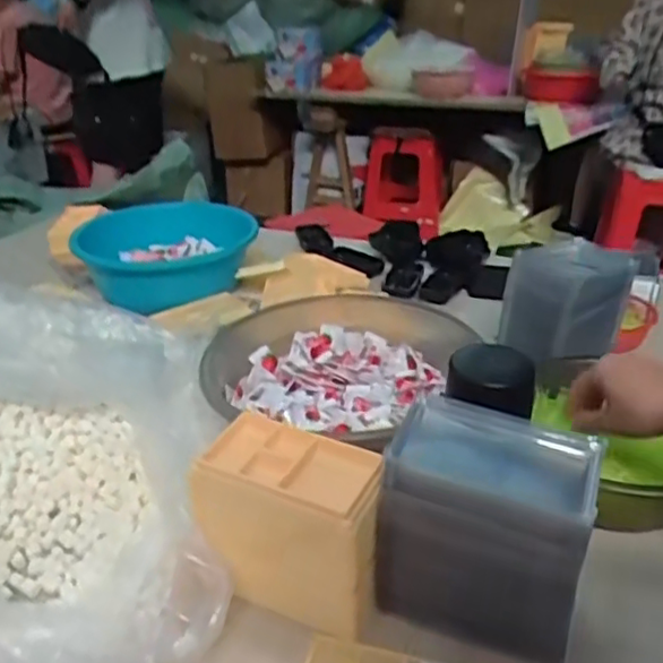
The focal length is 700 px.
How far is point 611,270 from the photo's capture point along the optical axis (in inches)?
32.83

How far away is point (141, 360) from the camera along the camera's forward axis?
2.129 feet

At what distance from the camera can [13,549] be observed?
62.8cm

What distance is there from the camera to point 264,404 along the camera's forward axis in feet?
2.340

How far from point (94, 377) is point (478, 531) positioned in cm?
37.8

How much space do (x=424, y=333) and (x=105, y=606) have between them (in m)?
0.503

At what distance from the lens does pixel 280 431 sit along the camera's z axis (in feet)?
1.846

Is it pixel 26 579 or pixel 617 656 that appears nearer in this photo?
pixel 617 656

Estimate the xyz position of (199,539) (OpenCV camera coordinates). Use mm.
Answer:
(-101, 159, 536)

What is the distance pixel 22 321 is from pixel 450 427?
0.531 m

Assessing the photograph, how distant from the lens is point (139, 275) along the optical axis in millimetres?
1079

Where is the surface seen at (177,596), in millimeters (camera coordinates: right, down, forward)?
(-113, 193, 511)

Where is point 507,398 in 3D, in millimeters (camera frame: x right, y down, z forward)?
(135, 52, 539)

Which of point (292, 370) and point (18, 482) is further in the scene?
point (292, 370)

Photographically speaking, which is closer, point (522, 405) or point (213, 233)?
point (522, 405)

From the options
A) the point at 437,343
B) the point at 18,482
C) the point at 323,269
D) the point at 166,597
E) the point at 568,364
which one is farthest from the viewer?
the point at 323,269

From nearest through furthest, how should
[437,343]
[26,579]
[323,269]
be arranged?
[26,579], [437,343], [323,269]

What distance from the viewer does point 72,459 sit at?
0.694m

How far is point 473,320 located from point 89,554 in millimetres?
632

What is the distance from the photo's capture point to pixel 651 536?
2.045 ft

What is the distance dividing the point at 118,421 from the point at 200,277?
43.8 centimetres

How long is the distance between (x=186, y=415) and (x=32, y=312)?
0.931 ft

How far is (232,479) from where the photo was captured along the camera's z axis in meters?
0.524
